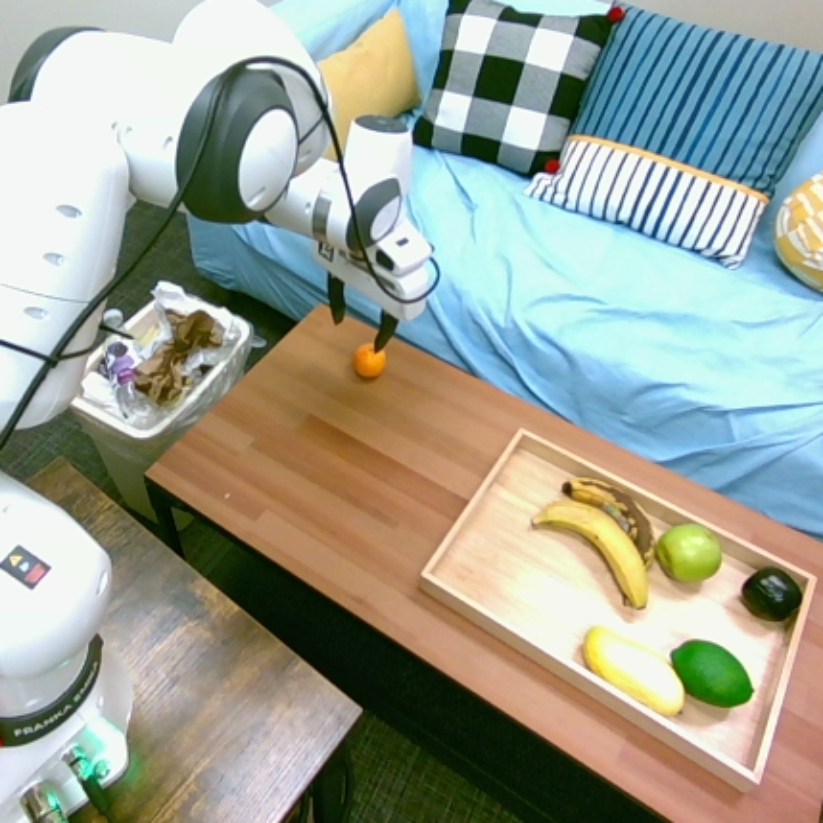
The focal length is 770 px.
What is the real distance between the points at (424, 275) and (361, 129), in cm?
21.5
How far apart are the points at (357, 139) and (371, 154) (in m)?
0.03
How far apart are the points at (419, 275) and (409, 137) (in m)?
0.18
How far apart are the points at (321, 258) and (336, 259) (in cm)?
3.4
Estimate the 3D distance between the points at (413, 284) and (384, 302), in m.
0.06
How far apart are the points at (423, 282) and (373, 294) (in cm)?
8.2
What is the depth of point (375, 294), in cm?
108.4
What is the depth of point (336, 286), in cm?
115.8
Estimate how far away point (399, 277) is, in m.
1.02
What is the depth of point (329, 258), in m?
1.13
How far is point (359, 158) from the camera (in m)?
0.91
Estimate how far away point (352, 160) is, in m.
0.92
